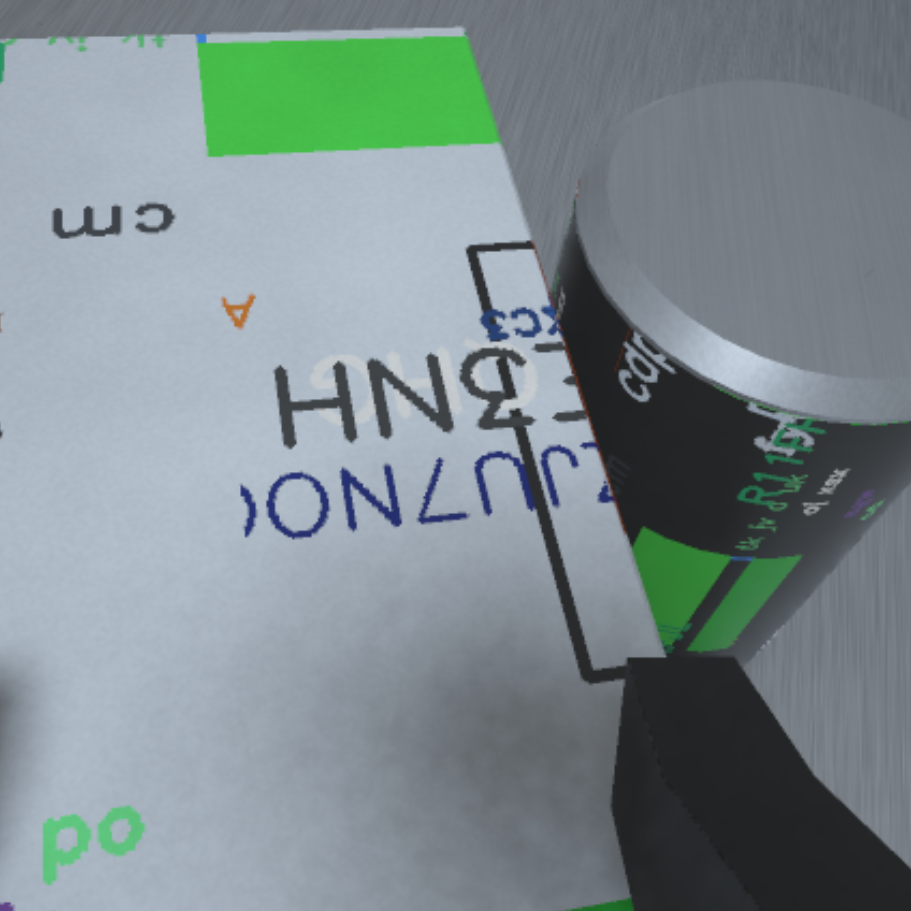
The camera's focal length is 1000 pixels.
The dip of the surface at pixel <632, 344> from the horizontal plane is 89 deg.
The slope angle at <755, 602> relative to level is 90 deg.
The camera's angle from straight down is 35 deg.
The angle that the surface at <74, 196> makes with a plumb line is 90 deg.
